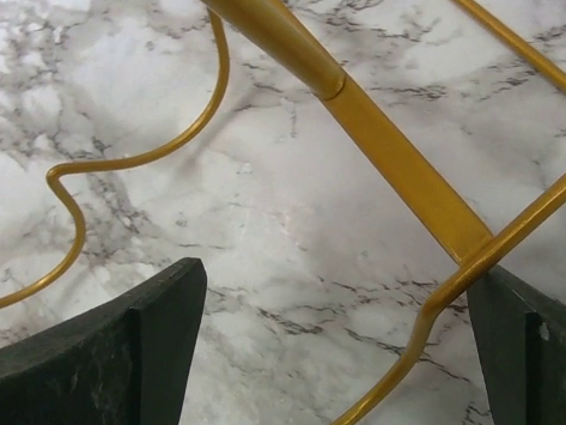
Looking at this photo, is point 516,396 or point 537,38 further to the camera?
point 537,38

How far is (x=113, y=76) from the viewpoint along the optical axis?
1.001 ft

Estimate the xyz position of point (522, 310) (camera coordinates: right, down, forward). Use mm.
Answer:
(46, 19, 95)

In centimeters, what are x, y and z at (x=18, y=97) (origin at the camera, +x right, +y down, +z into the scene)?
(-16.7, -7.4, 35.4)

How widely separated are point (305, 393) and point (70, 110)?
22.1 centimetres

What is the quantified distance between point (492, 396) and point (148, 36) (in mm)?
258

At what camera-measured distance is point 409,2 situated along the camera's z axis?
0.679ft

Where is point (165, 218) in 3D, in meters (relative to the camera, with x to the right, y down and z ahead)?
(-0.055, 0.003, 0.257)

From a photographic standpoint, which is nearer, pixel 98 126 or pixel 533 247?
pixel 533 247

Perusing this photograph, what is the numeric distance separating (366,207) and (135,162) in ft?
0.435

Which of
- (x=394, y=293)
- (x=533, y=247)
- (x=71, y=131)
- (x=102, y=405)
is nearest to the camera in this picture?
(x=102, y=405)

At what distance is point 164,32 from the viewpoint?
0.949ft

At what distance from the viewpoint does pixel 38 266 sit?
0.303m

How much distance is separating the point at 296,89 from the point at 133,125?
0.331ft

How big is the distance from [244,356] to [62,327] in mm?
121

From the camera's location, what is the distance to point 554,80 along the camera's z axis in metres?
0.167

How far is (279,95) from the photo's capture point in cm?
23.5

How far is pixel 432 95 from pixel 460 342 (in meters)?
0.092

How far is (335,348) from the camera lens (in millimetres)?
193

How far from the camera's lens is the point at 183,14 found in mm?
283

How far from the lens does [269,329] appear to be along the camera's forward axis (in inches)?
8.31

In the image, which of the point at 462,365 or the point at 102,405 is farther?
the point at 462,365

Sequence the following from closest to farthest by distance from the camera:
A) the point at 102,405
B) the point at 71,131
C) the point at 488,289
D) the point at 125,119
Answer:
the point at 102,405 < the point at 488,289 < the point at 125,119 < the point at 71,131
